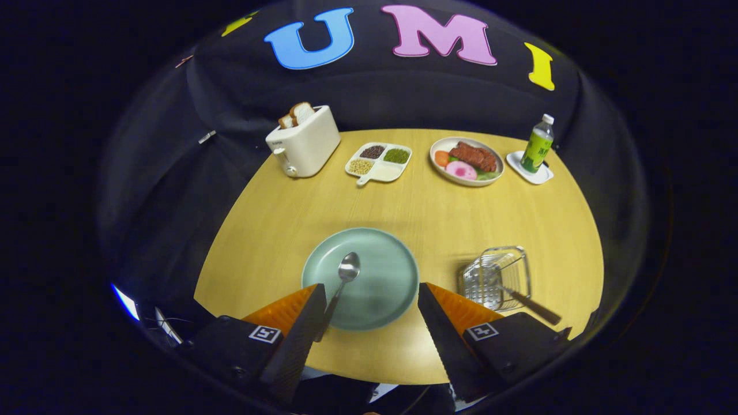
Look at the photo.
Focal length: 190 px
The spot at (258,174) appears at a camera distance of 59 centimetres.
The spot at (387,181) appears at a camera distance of 43 centimetres.
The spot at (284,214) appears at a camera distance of 43 centimetres.
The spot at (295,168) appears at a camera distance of 48 centimetres.
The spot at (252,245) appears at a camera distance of 39 centimetres.
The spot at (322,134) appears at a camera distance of 48 centimetres.
